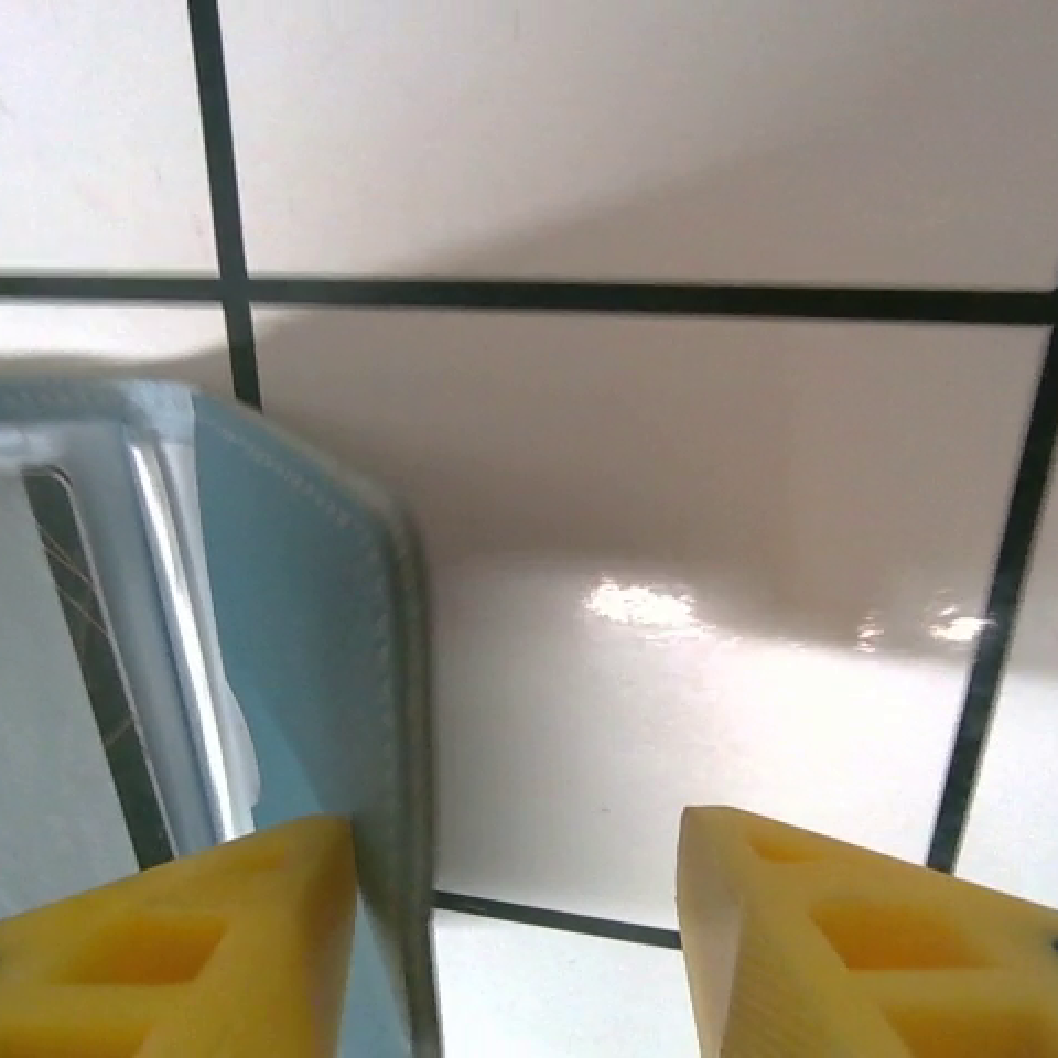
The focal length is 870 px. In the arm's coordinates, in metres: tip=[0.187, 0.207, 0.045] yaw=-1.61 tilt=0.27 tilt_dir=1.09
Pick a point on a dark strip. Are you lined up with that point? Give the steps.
Dark strip: pixel (448, 902)
Where the gripper would land: (572, 691)
Gap right in the picture ~ -0.021 m
Gap up in the picture ~ -0.045 m
Picture right, in the arm's axes = (cos(yaw), sin(yaw)) = (cos(-1.61), sin(-1.61)) = (-0.039, -0.999)
Picture up, in the arm's axes = (-sin(yaw), cos(yaw)) = (0.999, -0.039)
Move = gap right * picture right + gap up * picture up = -0.021 * (-0.039, -0.999) + (-0.045) * (0.999, -0.039) = (-0.044, 0.023) m
Goal = tip + move = (0.187, 0.207) + (-0.044, 0.023) = (0.143, 0.230) m
Length of the move = sqrt((-0.044)**2 + 0.023**2) = 0.050 m
Lined up (within 0.02 m)? 0.050 >= 0.02, so no
